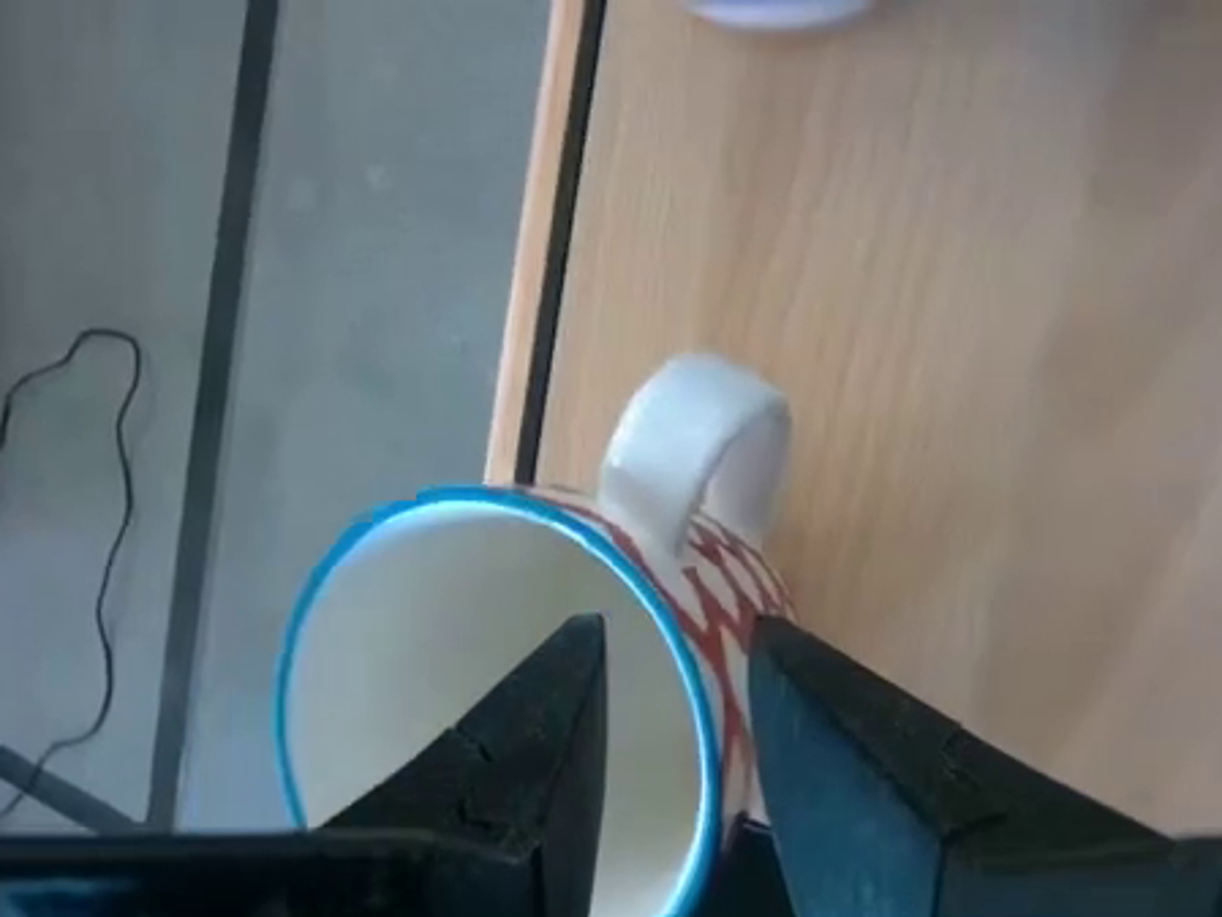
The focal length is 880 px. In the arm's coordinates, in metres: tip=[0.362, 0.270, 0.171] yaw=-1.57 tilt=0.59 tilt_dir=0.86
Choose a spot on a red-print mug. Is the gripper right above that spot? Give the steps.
Red-print mug: at (455, 575)
Spot straight below the gripper: (864, 586)
Offset right in the image ≈ -0.035 m
Offset up in the image ≈ 0.008 m
Image right, in the arm's axes = (cos(yaw), sin(yaw)) = (cos(-1.57), sin(-1.57)) = (0.001, -1.000)
Image up, in the arm's axes = (-sin(yaw), cos(yaw)) = (1.000, 0.001)
Move = offset right × image right + offset up × image up = -0.035 × (0.001, -1.000) + 0.008 × (1.000, 0.001) = (0.008, 0.035) m
New position = tip + move = (0.362, 0.270) + (0.008, 0.035) = (0.370, 0.305) m
Length of the move = √(0.008² + 0.035²) = 0.036 m
Lined up (within 0.02 m)? 0.036 ≥ 0.02, so no
